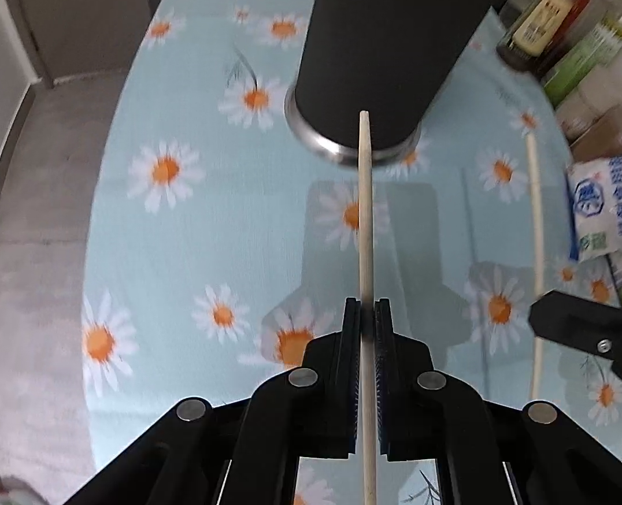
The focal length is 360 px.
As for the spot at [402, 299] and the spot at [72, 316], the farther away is the spot at [72, 316].
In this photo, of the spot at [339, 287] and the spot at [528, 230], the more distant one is the spot at [528, 230].
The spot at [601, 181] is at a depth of 257 mm.
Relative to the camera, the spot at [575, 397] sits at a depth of 226 mm.
